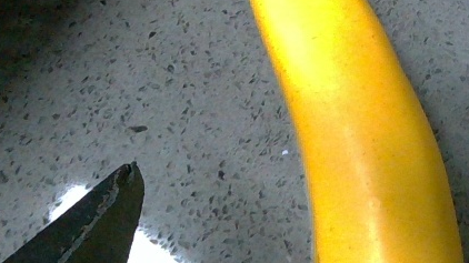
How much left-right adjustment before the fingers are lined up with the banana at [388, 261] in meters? Estimate: 0.019 m right.
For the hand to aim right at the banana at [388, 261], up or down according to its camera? Down, in the image.
